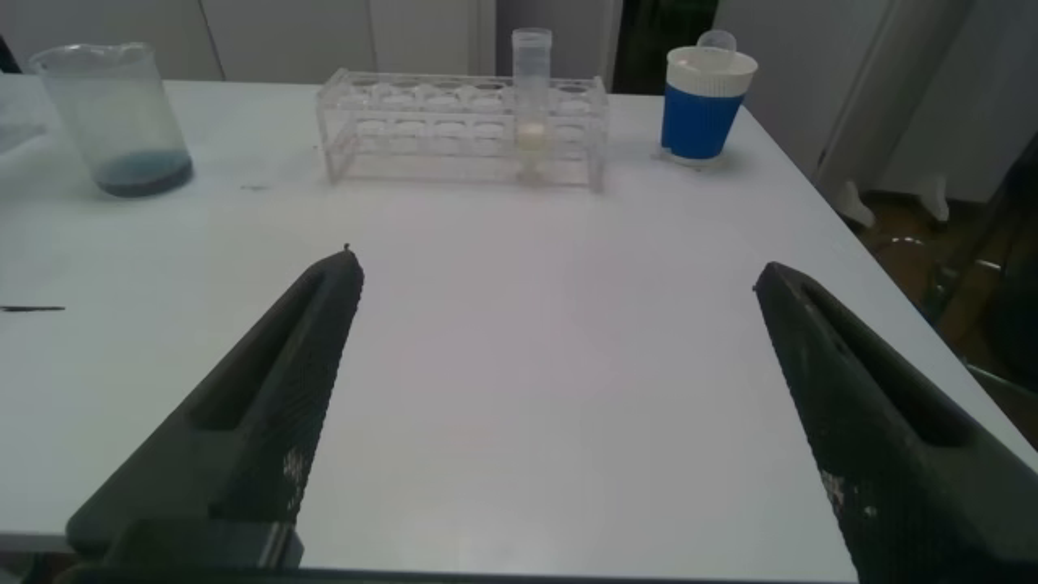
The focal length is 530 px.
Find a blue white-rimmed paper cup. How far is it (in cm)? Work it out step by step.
Location: (704, 94)
Edge pixels: (704, 164), (712, 49)
Size in the image = sqrt((712 - 704)^2 + (164 - 49)^2) = 115 px
Physical size: about 10.0 cm
Depth = focal length * physical size / size in the image = 530 * 10.0 / 115 = 46.1 cm
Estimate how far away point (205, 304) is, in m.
0.336
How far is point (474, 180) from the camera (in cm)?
46.4
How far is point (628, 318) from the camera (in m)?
0.334
